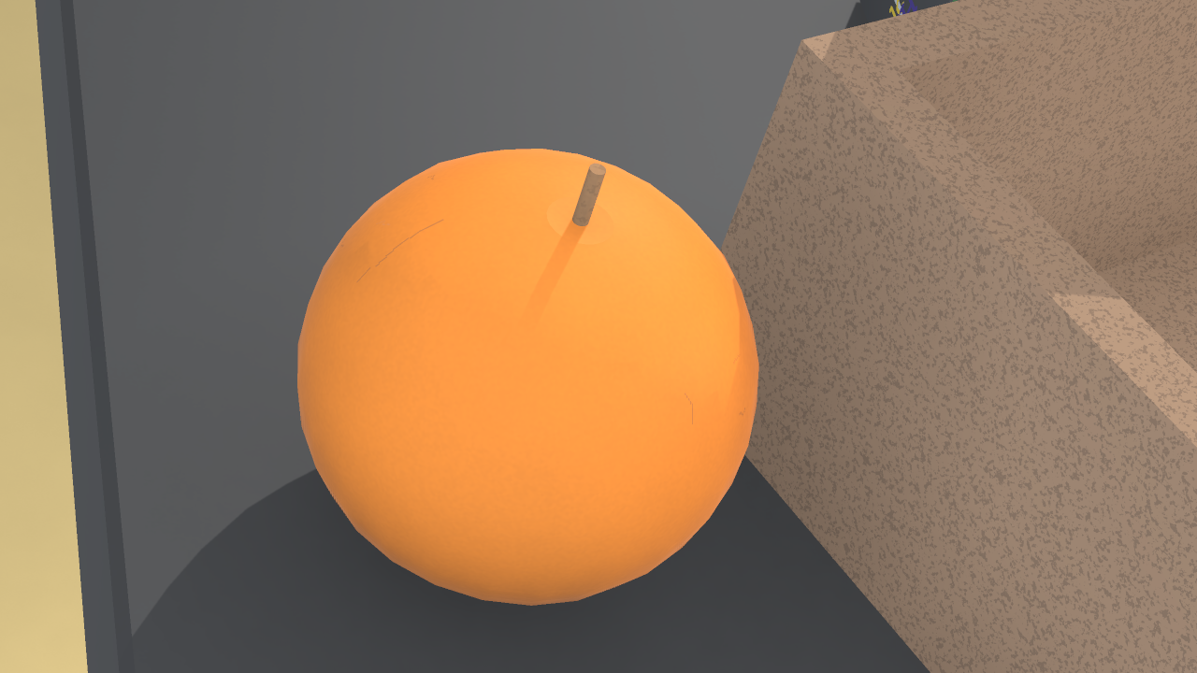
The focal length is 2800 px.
Operator: Let me know the depth of pixel (x=1095, y=294). Answer in centimeters. Tell me briefly.
Robot: Around 41.4 centimetres.
Operator: Give me the direct distance from pixel (x=1081, y=326) to pixel (x=324, y=319). Answer in centimeters. Tell me briefly.
Robot: Just about 11.1 centimetres.
Operator: Report the depth value at pixel (x=813, y=224). Answer in centimeters. Tell me briefly.
Robot: That's 45.0 centimetres.
Operator: What depth would a depth sensor at the camera report for pixel (x=324, y=319) in centimeters? Tell me briefly.
Robot: Roughly 41.6 centimetres.
Operator: What is the depth value of pixel (x=695, y=381) in centimeters? Tell me briefly.
Robot: I'd estimate 40.8 centimetres.
Operator: How far off is pixel (x=579, y=392) from whoever took this picture in centimeters? Tell me briefly.
Robot: Pixel (x=579, y=392) sits about 39.9 centimetres away.
